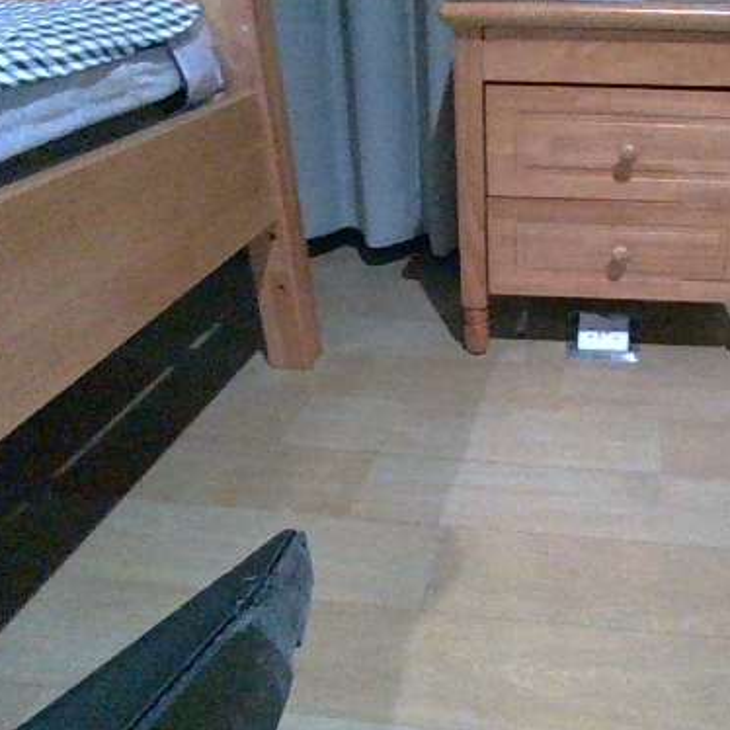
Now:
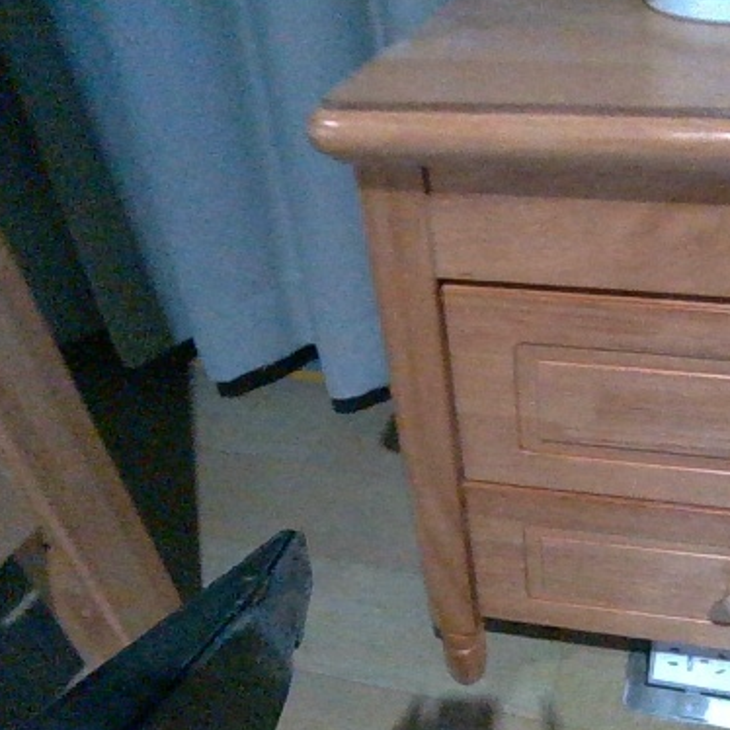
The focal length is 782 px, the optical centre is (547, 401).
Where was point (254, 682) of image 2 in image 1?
on the gripper
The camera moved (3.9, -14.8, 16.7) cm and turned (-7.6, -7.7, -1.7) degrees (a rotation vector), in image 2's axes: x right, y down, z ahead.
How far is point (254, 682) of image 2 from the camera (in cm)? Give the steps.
In image 1: it moves with the camera, so can't triangulate
Depth by eye: about 8.7 cm
